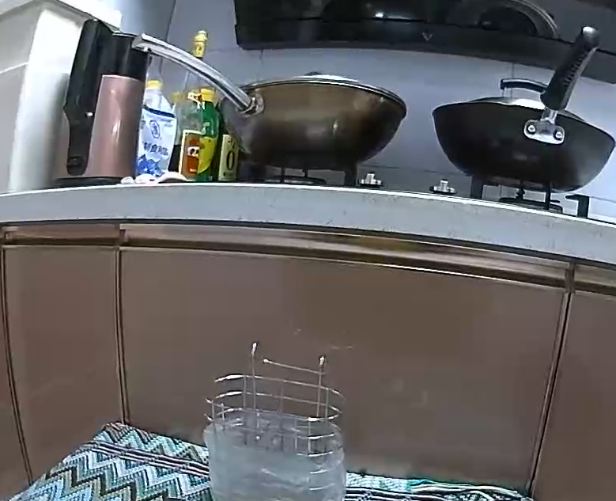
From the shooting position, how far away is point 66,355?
666 mm

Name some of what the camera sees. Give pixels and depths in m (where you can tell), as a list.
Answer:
- brown cabinet doors (336, 337): 0.557 m
- wire utensil holder (277, 456)

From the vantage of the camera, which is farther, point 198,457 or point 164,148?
point 164,148

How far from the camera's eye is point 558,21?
2.866ft

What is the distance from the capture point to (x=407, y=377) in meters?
0.54

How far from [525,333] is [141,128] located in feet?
2.33

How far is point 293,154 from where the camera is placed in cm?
82.8

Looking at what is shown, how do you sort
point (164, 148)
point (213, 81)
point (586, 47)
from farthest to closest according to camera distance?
1. point (164, 148)
2. point (213, 81)
3. point (586, 47)

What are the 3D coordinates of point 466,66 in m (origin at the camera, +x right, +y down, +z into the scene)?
(0.337, -0.438, 1.031)

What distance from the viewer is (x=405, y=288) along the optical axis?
1.747 feet

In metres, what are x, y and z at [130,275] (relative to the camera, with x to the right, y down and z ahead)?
(-0.238, 0.024, 0.622)

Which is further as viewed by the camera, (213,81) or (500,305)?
(213,81)

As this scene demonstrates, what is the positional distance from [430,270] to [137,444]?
0.44m

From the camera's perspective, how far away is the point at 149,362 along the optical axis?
2.054 ft

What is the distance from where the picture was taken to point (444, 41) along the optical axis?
3.241 ft

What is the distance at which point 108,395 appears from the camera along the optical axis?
2.135ft

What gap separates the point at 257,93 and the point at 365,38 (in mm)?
436

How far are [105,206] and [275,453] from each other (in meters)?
0.40
